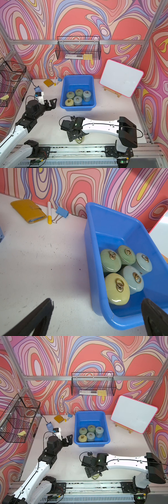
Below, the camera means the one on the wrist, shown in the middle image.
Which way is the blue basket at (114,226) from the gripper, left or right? right
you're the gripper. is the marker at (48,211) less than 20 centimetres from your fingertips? nope
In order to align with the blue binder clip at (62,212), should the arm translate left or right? left
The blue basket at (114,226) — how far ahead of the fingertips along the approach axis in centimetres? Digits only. 41.7
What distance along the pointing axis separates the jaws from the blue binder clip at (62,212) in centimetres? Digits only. 41.2
